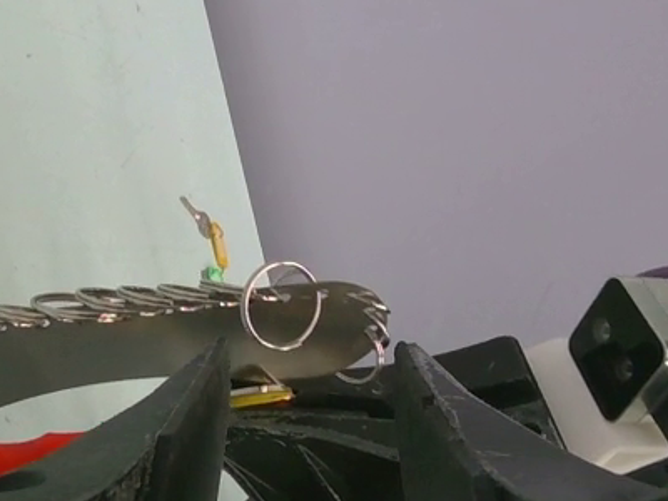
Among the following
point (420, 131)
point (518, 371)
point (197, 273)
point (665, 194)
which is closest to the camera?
point (518, 371)

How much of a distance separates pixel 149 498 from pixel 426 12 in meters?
0.784

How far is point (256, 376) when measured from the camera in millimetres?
197

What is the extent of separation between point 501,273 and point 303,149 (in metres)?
0.284

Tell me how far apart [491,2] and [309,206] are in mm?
317

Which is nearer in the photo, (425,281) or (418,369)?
(418,369)

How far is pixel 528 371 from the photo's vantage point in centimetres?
24.1

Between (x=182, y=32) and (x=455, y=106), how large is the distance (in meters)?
0.318

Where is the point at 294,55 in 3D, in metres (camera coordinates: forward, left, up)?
(0.826, 0.049, 0.243)

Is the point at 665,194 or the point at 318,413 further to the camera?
the point at 665,194

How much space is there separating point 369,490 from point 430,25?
67.2 cm

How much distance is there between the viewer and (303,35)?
2.701ft

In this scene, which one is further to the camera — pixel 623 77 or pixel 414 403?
pixel 623 77

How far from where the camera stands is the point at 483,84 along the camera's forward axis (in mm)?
767

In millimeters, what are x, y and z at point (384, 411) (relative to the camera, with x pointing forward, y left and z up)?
(227, -18, -57)

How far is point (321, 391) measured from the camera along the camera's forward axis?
0.217m

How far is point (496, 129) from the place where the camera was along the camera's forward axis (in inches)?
30.04

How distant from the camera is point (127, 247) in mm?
491

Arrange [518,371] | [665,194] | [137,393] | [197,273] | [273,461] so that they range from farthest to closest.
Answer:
[665,194] → [197,273] → [137,393] → [518,371] → [273,461]

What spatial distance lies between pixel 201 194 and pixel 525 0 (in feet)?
1.422

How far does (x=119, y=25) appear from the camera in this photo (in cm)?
56.7

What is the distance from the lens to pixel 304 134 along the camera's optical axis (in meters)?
0.820

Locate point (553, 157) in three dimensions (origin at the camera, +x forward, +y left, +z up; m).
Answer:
(0.746, -0.247, 0.104)
